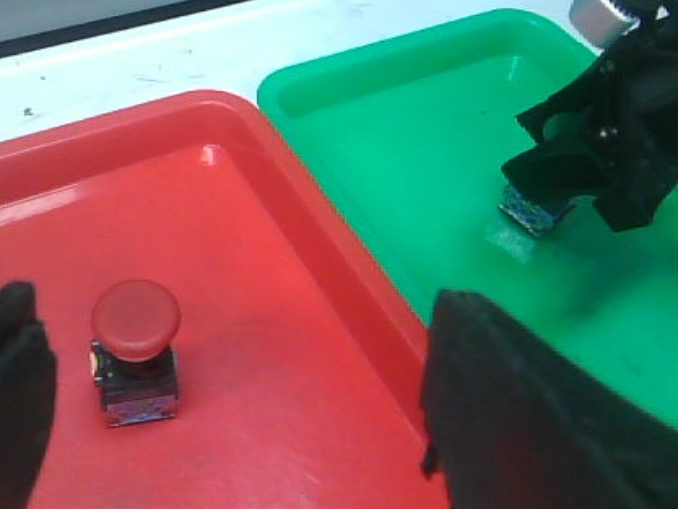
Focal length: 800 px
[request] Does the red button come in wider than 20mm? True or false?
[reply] True.
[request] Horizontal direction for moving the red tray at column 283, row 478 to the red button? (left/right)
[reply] Left.
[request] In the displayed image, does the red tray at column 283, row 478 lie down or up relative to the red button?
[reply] Down.
